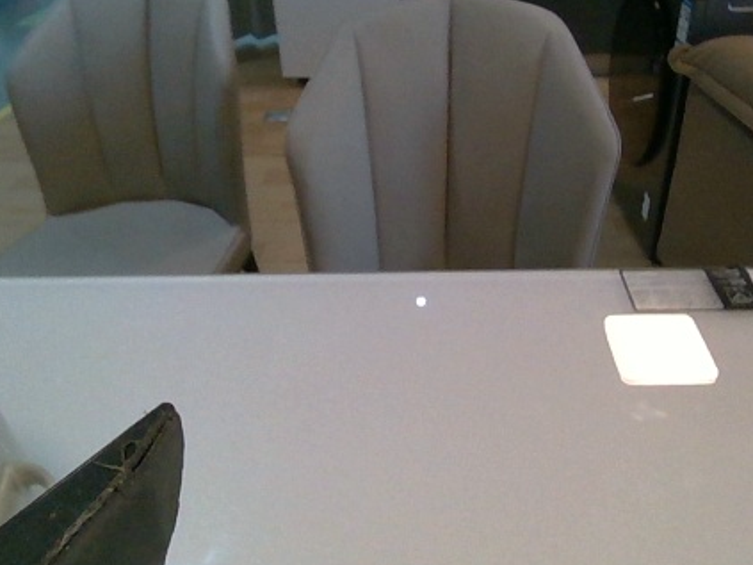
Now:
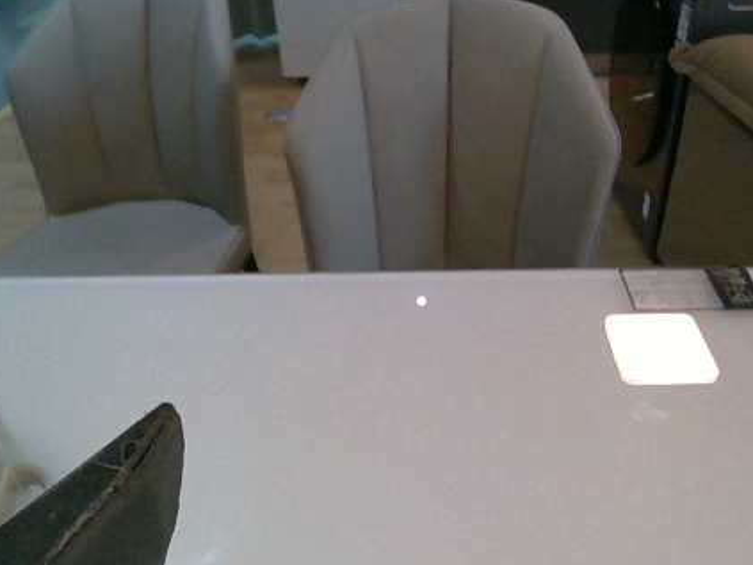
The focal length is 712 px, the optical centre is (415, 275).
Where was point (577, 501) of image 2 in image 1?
[577, 501]
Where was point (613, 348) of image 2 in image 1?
[612, 349]
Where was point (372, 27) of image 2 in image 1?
[373, 28]
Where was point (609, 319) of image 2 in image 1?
[609, 320]
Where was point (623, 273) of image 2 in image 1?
[623, 274]
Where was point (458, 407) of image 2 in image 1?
[458, 407]
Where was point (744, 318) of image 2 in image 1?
[744, 318]
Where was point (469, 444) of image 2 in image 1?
[469, 445]
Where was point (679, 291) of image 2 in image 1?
[678, 292]
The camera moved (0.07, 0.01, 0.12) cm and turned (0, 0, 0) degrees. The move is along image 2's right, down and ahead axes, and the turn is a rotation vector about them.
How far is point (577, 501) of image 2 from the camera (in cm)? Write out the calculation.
In image 1: (577, 501)
Lens distortion: small
Corrected for the turn = (577, 501) rotated by (0, 0, 0) degrees = (577, 501)
Shift in x = 577 - 577 = 0 px, too small to triangulate
Depth ~ 53.1 cm
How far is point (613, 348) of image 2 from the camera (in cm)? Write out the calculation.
In image 1: (612, 349)
Lens distortion: small
Corrected for the turn = (612, 349) rotated by (0, 0, 0) degrees = (612, 349)
Shift in x = 612 - 613 = -1 px, too small to triangulate
Depth ~ 68.3 cm
